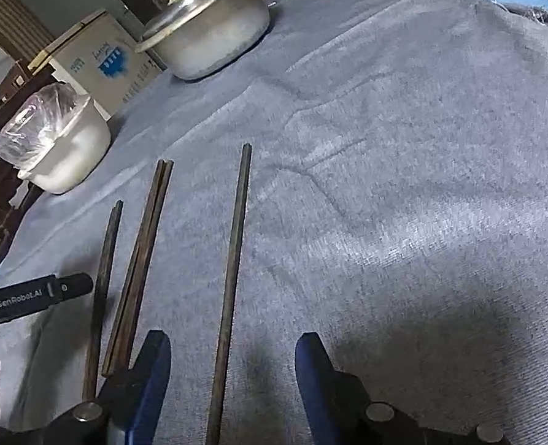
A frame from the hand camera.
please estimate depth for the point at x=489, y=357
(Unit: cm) 12.2 cm
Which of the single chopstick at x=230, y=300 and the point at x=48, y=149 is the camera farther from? The point at x=48, y=149
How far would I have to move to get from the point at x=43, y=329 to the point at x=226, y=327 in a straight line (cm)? 23.6 cm
